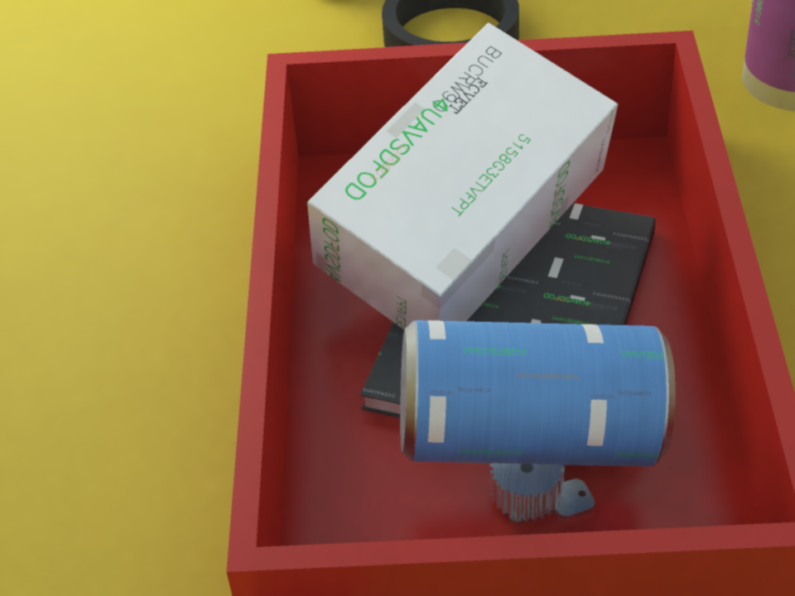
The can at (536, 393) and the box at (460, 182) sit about 6.1 inches from each other.
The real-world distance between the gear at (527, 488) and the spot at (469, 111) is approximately 8.3 inches.
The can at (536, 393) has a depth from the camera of 25.8 inches.
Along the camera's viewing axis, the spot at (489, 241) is 29.5 inches out.
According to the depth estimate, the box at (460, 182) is 30.2 inches from the camera.
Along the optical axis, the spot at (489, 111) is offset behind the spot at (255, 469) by 4.9 inches.
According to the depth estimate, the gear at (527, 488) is 27.9 inches from the camera.
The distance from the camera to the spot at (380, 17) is 41.3 inches.
